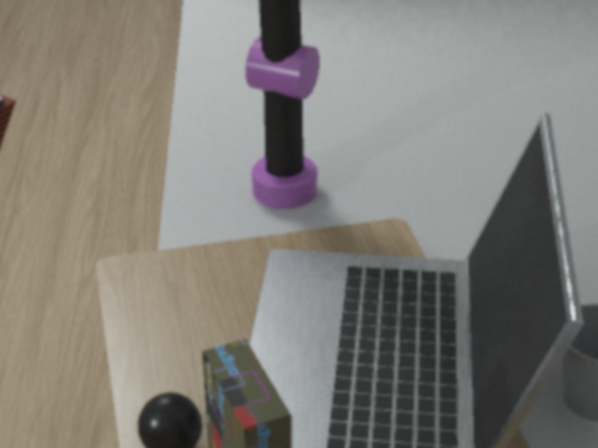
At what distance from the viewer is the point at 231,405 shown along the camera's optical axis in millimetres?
840

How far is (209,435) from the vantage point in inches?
36.58

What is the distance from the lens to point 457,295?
1.190 meters

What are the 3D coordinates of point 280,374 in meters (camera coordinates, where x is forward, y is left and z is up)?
(1.095, 0.018, -0.139)

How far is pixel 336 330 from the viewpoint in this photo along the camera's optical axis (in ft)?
3.759

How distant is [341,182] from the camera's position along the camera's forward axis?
4.547ft

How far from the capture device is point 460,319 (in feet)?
3.806

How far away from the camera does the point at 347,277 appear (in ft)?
3.989

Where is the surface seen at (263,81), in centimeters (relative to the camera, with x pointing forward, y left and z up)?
(126.1, 3.8, 15.5)

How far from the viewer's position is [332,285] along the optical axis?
47.42 inches

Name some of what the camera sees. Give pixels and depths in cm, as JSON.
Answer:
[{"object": "laptop", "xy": [423, 342], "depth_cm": 113.1}]
